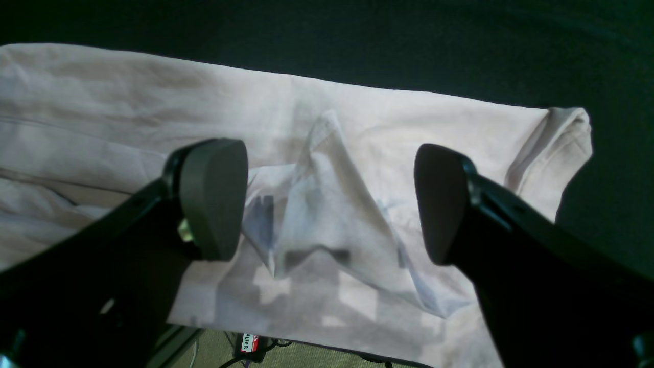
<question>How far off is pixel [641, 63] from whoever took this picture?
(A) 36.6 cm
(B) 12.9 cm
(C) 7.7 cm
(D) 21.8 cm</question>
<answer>(D) 21.8 cm</answer>
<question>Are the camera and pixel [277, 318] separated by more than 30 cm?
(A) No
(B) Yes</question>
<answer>(A) No</answer>
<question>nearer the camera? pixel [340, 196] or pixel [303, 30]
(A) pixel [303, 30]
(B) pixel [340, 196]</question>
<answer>(B) pixel [340, 196]</answer>
